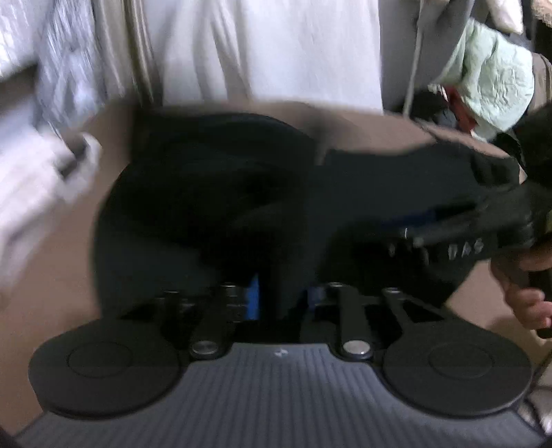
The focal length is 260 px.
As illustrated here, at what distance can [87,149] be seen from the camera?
39.9 cm

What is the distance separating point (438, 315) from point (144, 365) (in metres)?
0.095

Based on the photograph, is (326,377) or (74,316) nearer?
(326,377)

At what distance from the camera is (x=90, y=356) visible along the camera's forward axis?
0.053 meters

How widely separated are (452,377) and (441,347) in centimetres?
1.2

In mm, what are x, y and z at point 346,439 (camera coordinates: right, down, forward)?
(14, 43, 39)

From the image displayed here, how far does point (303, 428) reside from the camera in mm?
42

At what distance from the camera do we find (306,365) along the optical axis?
0.199 feet

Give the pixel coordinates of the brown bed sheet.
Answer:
(69, 248)

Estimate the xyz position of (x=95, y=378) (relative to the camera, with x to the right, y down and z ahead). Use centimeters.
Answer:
(-4.8, 3.9, 4.6)

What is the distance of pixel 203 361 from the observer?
6.1cm

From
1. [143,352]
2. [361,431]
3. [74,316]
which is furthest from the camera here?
[74,316]

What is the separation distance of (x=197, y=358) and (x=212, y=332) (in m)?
0.012

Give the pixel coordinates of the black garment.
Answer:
[213, 193]

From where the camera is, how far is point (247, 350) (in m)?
0.067

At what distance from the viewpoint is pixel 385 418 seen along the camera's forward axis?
0.138ft

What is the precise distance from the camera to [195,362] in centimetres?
6.1

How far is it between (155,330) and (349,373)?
0.058 meters

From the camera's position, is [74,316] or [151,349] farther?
[74,316]
